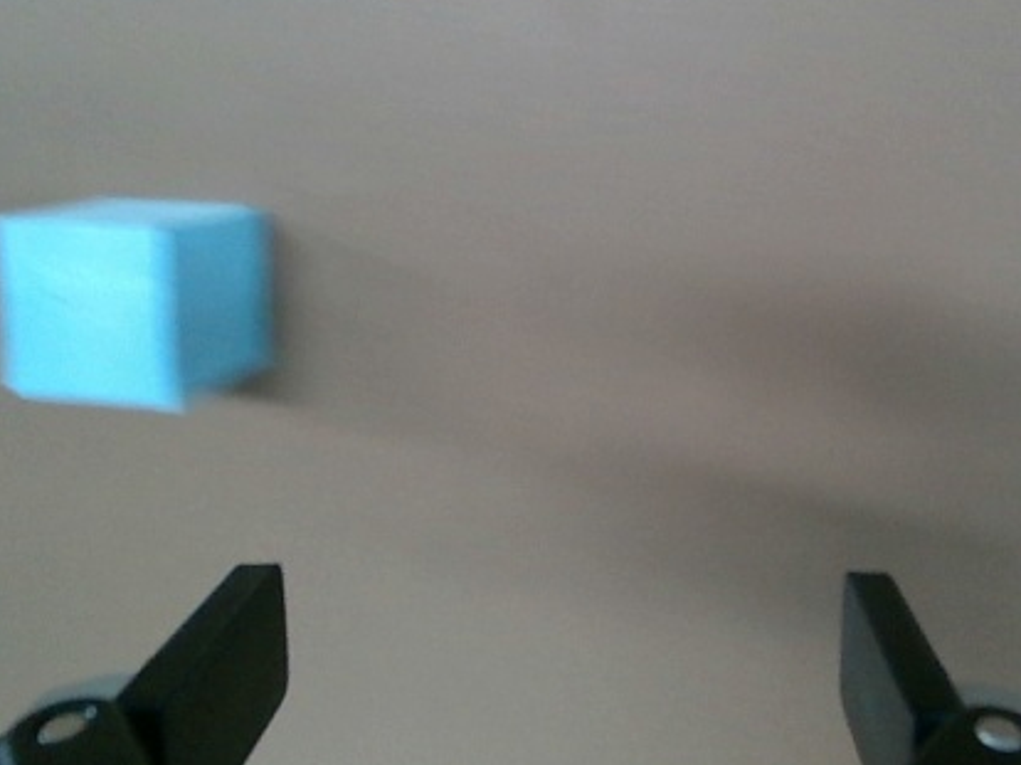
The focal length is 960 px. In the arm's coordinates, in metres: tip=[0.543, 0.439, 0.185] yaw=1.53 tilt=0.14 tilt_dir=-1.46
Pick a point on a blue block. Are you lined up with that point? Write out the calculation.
Blue block: pixel (131, 302)
Spot straight below the gripper: (671, 338)
Gap right in the picture ≈ -0.173 m
Gap up in the picture ≈ 0.021 m
Picture right, in the arm's axes = (cos(yaw), sin(yaw)) = (cos(1.53), sin(1.53)) = (0.041, 0.999)
Picture up, in the arm's axes = (-sin(yaw), cos(yaw)) = (-0.999, 0.041)
Move = gap right × picture right + gap up × picture up = -0.173 × (0.041, 0.999) + 0.021 × (-0.999, 0.041) = (-0.028, -0.172) m
New position = tip + move = (0.543, 0.439) + (-0.028, -0.172) = (0.515, 0.267) m
Distance to move = √((-0.028)² + (-0.172)²) = 0.174 m
Lined up (within 0.02 m)? 0.174 ≥ 0.02, so no
